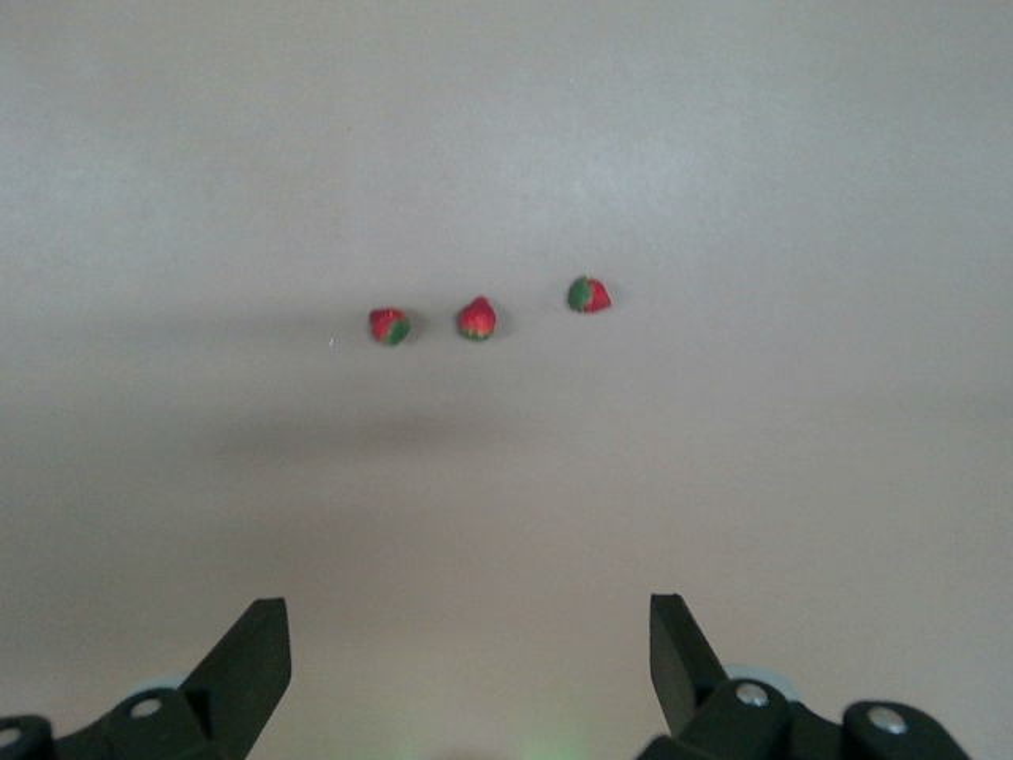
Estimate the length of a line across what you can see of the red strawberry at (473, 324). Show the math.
Actual span: about 3.5 cm
Edge pixels: (461, 334), (493, 309)
Span in the image = sqrt((493 - 461)^2 + (334 - 309)^2) = 41 px
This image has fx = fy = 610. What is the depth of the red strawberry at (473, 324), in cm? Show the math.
Distance from the camera = focal length * actual span / span in the image = 610 * 3.5 / 41 = 52.1 cm
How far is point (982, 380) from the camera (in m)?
0.573
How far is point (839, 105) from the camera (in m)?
0.513
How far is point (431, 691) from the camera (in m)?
0.657
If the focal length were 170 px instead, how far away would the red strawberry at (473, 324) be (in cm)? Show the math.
Distance from the camera = focal length * actual span / span in the image = 170 * 3.5 / 41 = 14.5 cm
